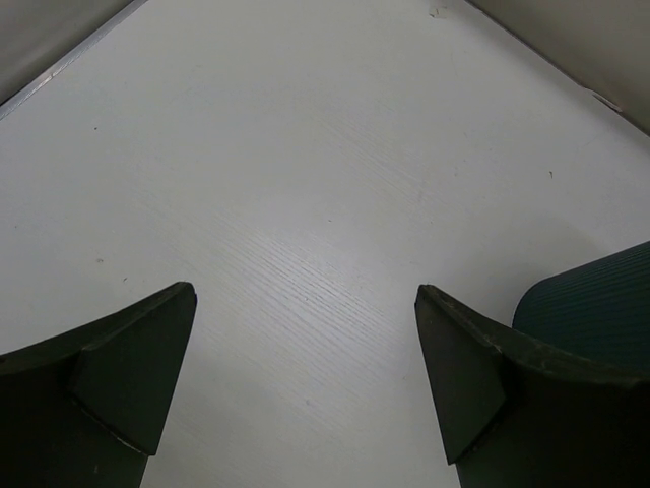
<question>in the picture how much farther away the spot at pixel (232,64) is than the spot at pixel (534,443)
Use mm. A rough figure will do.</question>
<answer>365 mm</answer>
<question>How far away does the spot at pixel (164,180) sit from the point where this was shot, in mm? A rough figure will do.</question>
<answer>380 mm</answer>
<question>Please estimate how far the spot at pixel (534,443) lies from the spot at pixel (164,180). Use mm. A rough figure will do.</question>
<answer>375 mm</answer>
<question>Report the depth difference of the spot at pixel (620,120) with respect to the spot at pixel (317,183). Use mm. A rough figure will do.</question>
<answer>143 mm</answer>
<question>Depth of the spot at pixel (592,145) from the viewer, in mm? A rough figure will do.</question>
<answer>532 mm</answer>
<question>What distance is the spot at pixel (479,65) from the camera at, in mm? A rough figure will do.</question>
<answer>522 mm</answer>
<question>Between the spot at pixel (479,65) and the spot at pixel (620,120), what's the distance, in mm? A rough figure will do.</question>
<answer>227 mm</answer>
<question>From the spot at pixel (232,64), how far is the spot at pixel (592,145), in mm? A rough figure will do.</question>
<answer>479 mm</answer>
